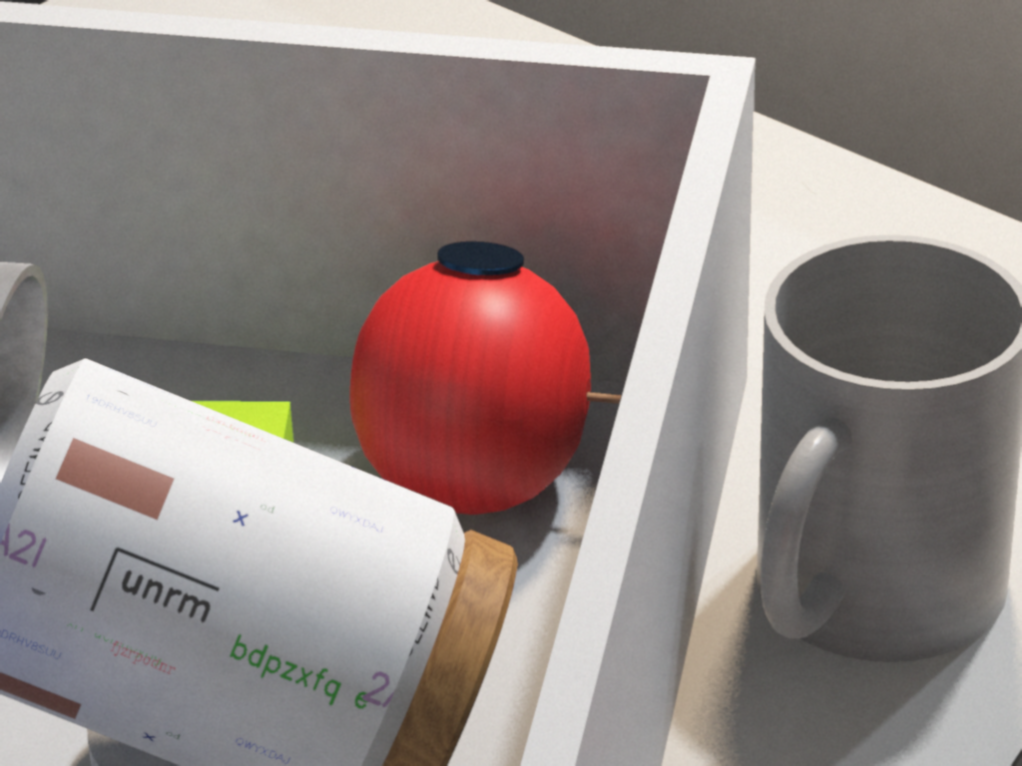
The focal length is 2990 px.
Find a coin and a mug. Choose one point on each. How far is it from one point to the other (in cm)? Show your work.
Coin: at (480, 257), depth ~ 88.5 cm
Mug: at (887, 448), depth ~ 81.0 cm
Difference in the image plane ~ 12.4 cm
Depth difference = 88.5 - 81.0 = 7.5 cm
Total distance = sqrt(difference in the image plane**2 + depth difference**2) = sqrt(12.4**2 + 7.5**2) = 14.5 cm
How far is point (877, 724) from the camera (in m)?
0.835
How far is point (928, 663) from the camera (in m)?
0.855
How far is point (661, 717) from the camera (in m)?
0.812
